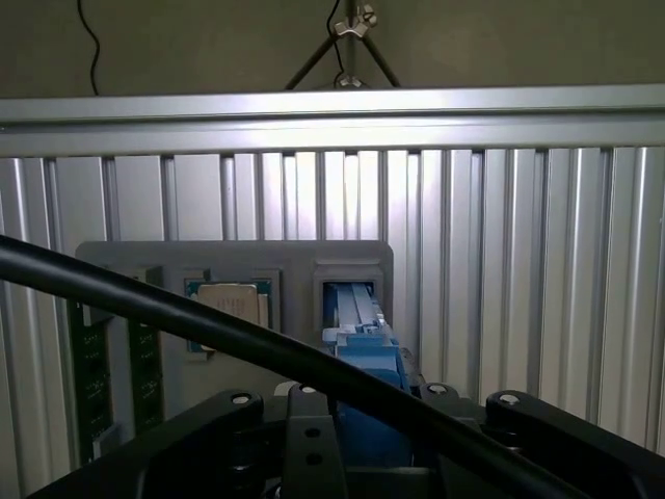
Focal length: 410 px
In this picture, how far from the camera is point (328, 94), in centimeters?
about 25.9 centimeters
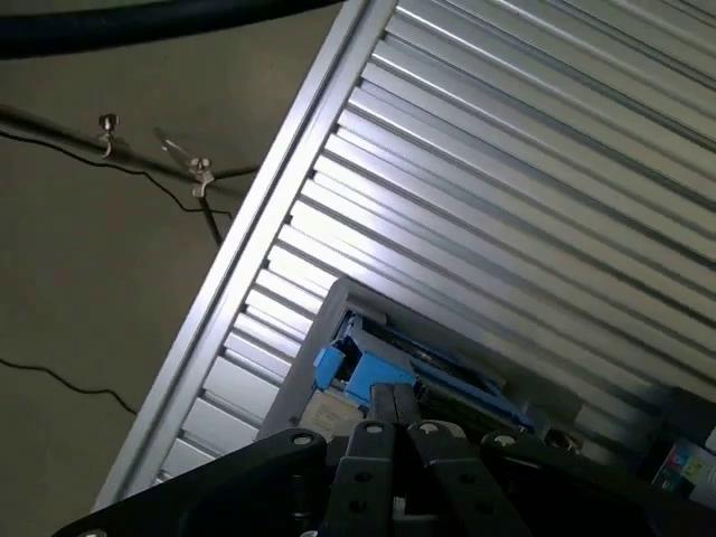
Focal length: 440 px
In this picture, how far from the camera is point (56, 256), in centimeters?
about 125.0 centimeters
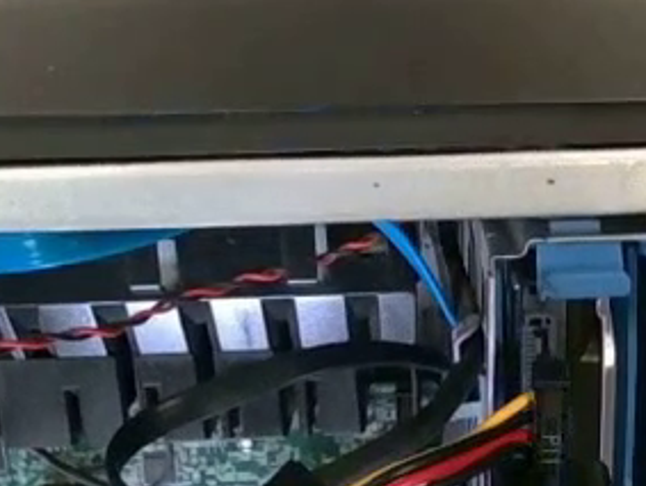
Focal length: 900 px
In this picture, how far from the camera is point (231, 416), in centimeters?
about 24.6 centimeters
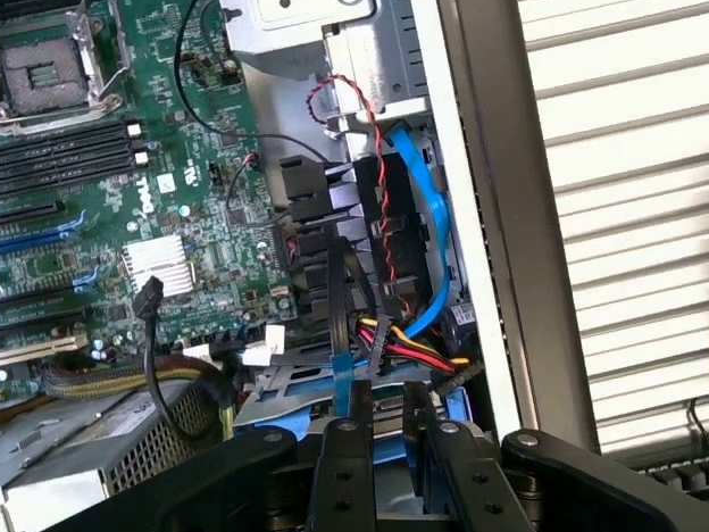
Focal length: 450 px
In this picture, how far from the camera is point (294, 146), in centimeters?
about 35.0 centimeters
